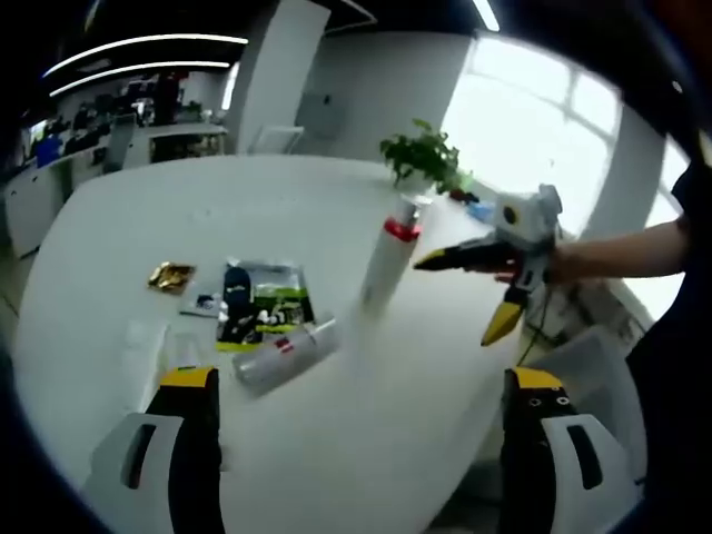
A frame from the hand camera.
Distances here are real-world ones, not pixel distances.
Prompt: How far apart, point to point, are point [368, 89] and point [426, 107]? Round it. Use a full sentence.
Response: The direct distance between point [368, 89] and point [426, 107] works out to 86 cm.

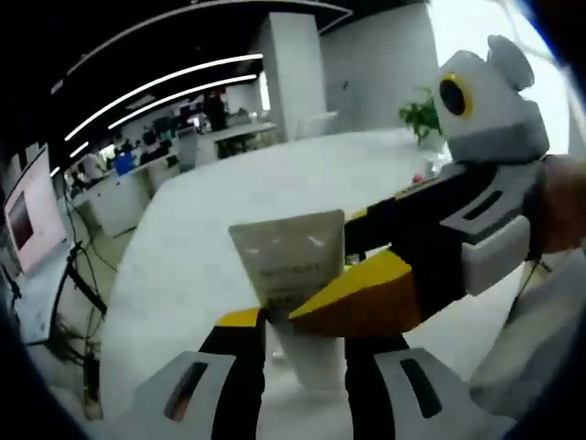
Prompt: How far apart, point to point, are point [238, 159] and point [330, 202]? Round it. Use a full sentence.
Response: The direct distance between point [238, 159] and point [330, 202] works out to 64 cm.

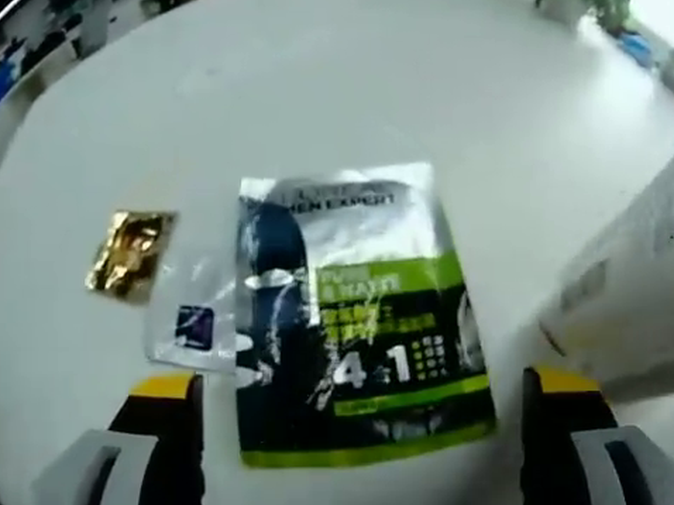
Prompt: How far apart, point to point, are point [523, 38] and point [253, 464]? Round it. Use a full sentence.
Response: The direct distance between point [523, 38] and point [253, 464] works out to 58 cm.

